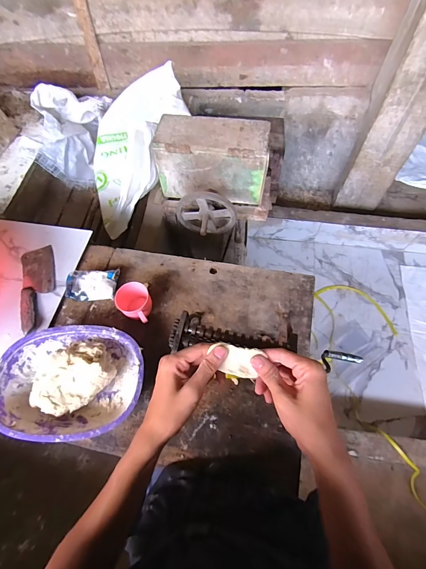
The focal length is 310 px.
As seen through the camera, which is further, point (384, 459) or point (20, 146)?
point (20, 146)

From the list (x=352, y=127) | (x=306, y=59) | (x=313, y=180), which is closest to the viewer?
(x=306, y=59)

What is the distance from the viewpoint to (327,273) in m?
1.705

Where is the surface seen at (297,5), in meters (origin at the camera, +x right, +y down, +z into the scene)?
(0.346, -1.142, 1.259)

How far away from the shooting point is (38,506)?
128.6 centimetres

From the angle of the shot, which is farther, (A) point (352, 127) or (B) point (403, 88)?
(A) point (352, 127)

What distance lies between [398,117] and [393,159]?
226 mm

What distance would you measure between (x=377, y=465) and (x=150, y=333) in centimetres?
122.1

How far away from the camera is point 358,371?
4.751ft

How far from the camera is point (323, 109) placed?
1.568 m

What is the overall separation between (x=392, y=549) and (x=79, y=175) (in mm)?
2109

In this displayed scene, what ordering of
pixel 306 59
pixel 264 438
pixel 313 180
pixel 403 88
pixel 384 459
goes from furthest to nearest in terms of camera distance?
1. pixel 313 180
2. pixel 306 59
3. pixel 403 88
4. pixel 384 459
5. pixel 264 438

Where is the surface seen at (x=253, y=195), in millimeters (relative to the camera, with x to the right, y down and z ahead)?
(140, -305, 1057)

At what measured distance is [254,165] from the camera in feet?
3.124

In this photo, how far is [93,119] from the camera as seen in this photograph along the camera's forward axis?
4.906 feet

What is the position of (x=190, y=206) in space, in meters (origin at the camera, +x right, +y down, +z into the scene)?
(-0.083, -0.282, 1.109)

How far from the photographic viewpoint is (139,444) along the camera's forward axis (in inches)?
13.83

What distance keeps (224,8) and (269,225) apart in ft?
3.170

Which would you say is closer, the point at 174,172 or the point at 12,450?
the point at 174,172

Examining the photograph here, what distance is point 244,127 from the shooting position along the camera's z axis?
36.82 inches

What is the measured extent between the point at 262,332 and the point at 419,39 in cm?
126.8

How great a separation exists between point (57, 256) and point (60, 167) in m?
0.809

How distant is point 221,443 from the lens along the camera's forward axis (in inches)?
23.76
